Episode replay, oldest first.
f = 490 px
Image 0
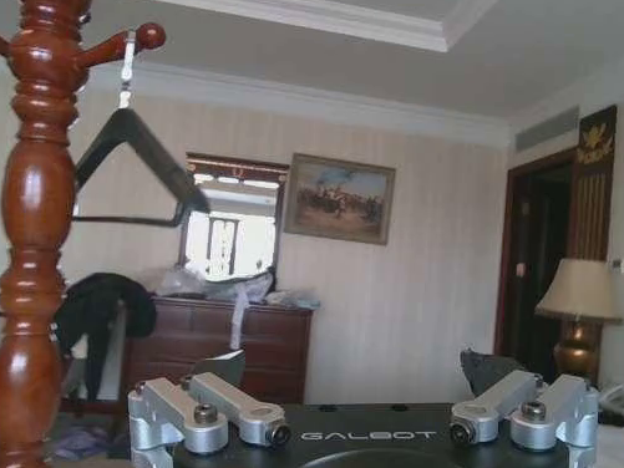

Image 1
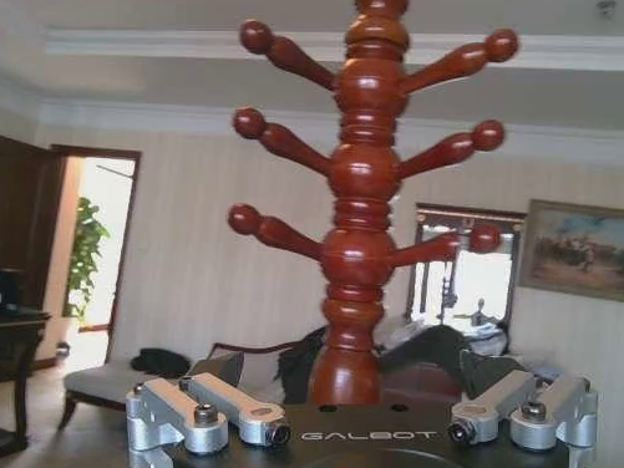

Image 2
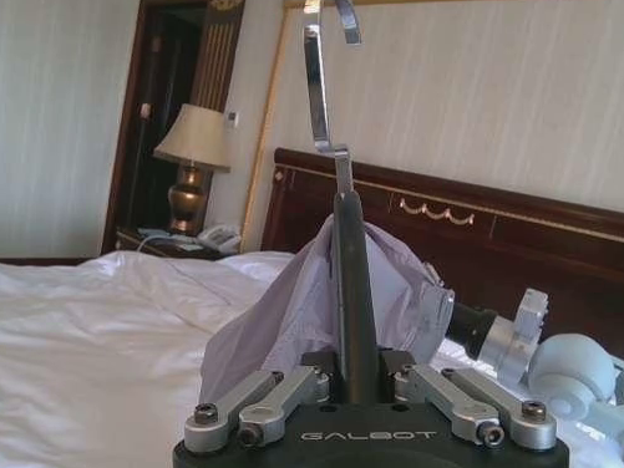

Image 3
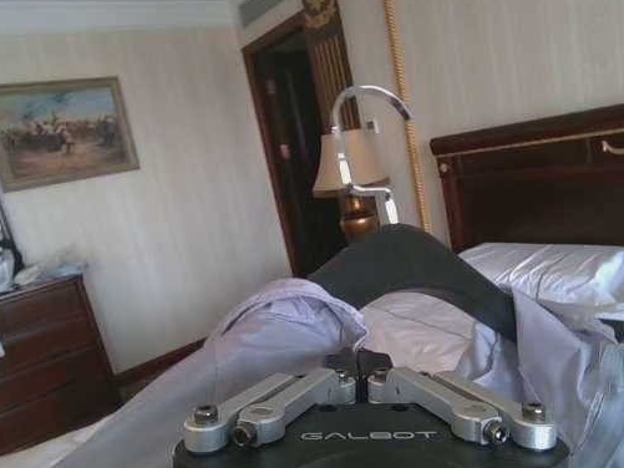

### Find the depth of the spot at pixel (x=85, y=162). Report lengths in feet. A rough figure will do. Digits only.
11

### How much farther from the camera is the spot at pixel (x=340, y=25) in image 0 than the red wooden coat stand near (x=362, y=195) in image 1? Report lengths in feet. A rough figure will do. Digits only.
8

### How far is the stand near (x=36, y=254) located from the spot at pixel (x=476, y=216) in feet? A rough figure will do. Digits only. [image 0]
12

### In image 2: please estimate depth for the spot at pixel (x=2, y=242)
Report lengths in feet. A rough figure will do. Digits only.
11

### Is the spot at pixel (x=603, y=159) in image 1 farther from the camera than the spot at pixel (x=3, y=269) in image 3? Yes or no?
Yes

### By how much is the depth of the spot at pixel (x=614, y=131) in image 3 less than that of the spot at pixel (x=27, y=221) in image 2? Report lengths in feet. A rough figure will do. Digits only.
6

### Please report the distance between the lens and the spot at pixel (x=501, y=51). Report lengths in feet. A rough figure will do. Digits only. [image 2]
7

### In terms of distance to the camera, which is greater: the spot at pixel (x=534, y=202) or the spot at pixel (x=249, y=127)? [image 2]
spot at pixel (x=249, y=127)

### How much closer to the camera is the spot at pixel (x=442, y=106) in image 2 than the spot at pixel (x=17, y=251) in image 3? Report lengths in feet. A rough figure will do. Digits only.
3

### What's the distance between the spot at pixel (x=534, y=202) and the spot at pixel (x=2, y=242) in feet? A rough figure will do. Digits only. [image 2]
11

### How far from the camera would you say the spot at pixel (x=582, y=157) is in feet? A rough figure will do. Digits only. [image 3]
6

